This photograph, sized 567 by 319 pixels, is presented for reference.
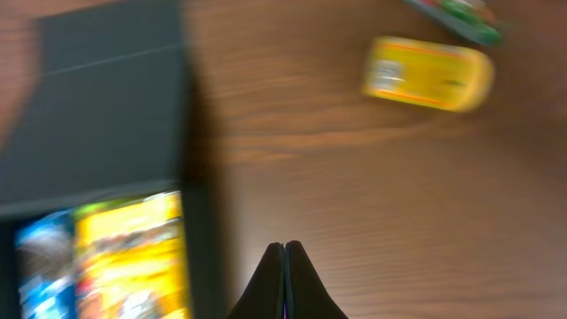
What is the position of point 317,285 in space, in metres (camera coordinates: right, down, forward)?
(0.008, 0.029, 0.067)

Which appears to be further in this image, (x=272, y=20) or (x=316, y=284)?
(x=272, y=20)

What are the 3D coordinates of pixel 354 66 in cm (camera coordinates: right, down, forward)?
(7.8, -10.2, 31.7)

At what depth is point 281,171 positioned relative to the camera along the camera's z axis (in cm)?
31.2

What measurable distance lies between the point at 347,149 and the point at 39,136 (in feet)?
1.045

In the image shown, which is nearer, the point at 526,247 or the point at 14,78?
the point at 526,247

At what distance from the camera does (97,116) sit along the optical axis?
0.293m

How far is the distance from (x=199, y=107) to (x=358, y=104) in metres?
0.176

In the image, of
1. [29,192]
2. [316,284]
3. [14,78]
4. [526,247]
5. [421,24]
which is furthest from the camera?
[14,78]

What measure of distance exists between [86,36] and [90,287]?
0.292 meters

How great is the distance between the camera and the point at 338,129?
0.311 metres

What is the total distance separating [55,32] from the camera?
1.168 feet

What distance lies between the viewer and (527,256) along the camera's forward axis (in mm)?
281

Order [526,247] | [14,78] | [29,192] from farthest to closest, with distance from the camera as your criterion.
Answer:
[14,78], [526,247], [29,192]

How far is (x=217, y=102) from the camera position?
327mm

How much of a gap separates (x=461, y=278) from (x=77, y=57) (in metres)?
0.495

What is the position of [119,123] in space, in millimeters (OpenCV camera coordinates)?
(-161, -35, 282)

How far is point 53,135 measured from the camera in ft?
0.949

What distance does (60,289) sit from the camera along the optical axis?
27.9 cm

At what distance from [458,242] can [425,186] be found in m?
0.063

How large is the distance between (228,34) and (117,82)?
0.136 metres

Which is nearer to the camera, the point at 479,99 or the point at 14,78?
the point at 479,99

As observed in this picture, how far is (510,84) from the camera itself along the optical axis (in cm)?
30.0
